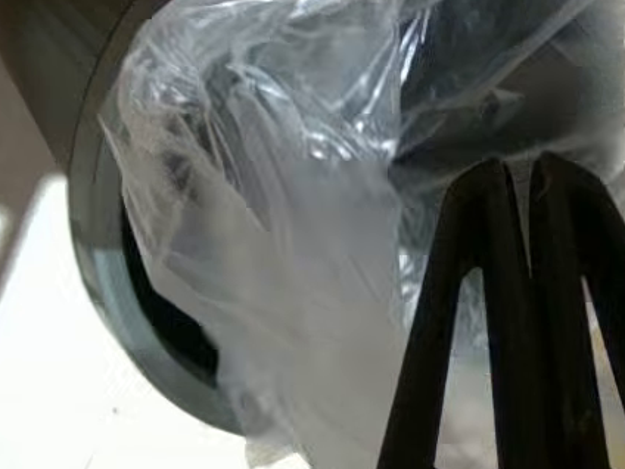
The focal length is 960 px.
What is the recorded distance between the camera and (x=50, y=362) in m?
0.704

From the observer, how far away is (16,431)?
2.340 ft

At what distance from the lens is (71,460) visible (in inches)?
29.39

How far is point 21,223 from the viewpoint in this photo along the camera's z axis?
652mm
